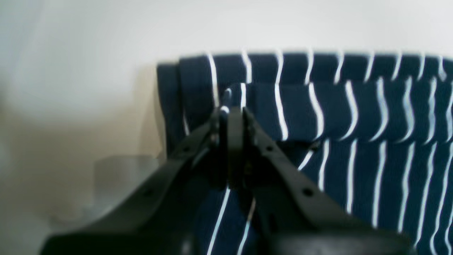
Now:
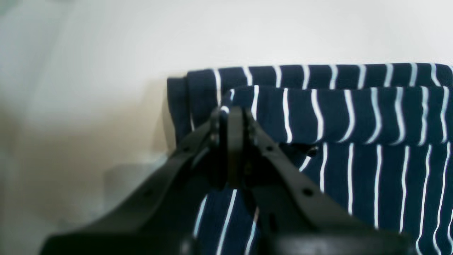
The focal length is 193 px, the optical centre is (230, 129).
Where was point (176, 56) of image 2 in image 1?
[166, 41]
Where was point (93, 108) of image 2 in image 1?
[79, 97]
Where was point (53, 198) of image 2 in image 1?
[41, 192]
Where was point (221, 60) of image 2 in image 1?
[214, 45]
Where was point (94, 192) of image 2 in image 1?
[84, 186]
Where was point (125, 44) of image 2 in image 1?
[112, 28]
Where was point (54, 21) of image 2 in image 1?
out of view
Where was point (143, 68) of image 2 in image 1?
[132, 54]
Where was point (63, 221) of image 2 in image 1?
[53, 216]
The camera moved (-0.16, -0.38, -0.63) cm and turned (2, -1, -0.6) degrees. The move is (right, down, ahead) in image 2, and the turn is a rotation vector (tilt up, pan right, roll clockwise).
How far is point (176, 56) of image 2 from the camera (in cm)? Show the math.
Same point in image 1: (166, 41)
Lens distortion: small
With the camera's turn undone = (166, 41) rotated by (-2, 1, 0.6) degrees = (172, 49)
Disparity in y = 49 − 56 = -7 px, too small to triangulate
Estimated depth ≈ 16.7 cm
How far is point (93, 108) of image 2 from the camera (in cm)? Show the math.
Same point in image 1: (79, 97)
Lens distortion: small
With the camera's turn undone = (79, 97) rotated by (-2, 1, 0.6) degrees = (85, 103)
Disparity in x = 85 − 93 = -8 px, too small to triangulate
Estimated depth ≈ 17.0 cm
